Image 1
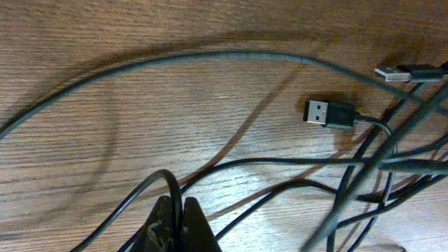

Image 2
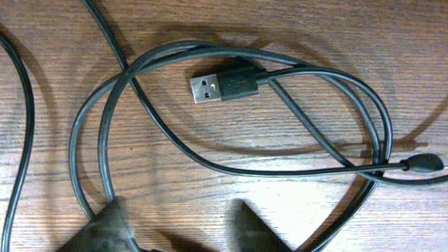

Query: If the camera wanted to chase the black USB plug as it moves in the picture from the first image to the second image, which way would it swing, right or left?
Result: left
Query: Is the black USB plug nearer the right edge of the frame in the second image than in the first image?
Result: no
